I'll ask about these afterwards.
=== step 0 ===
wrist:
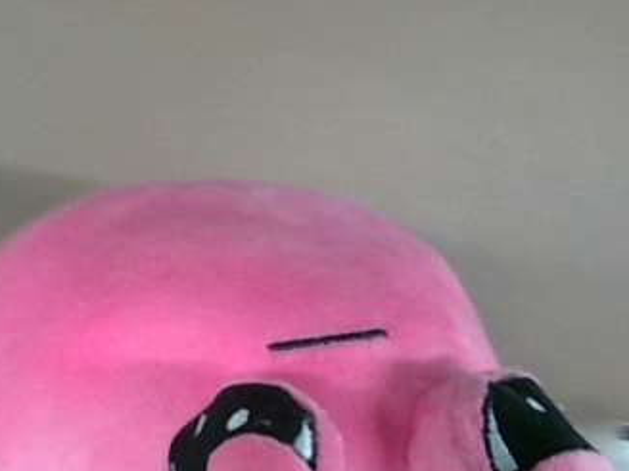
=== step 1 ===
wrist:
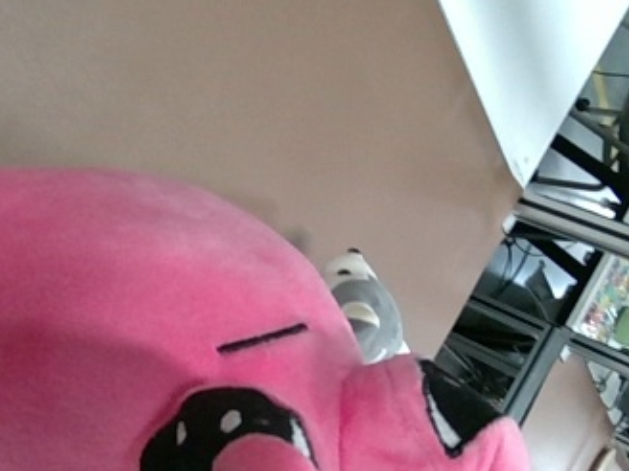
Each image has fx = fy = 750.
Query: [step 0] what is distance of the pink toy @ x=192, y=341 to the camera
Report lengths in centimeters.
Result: 20.1 cm or so.
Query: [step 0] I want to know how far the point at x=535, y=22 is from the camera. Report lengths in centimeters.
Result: It's 51.7 cm away.
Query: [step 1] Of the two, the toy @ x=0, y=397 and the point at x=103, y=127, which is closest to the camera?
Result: The toy @ x=0, y=397 is the nearer one.
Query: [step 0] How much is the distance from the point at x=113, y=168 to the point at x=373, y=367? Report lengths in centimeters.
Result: That's roughly 28.6 cm.
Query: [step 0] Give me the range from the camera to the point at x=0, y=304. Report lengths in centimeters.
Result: Looks like 21.5 cm.
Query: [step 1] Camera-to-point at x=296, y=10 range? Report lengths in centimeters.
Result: The depth is 68.9 cm.
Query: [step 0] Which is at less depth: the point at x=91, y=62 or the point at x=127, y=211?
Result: The closer one is the point at x=127, y=211.
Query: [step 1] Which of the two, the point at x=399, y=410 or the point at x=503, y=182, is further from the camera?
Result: I'd go with the point at x=503, y=182.
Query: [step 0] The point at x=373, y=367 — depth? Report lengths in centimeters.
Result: Looks like 20.2 cm.
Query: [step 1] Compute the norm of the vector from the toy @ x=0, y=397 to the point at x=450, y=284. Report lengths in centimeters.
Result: It's about 97.7 cm.
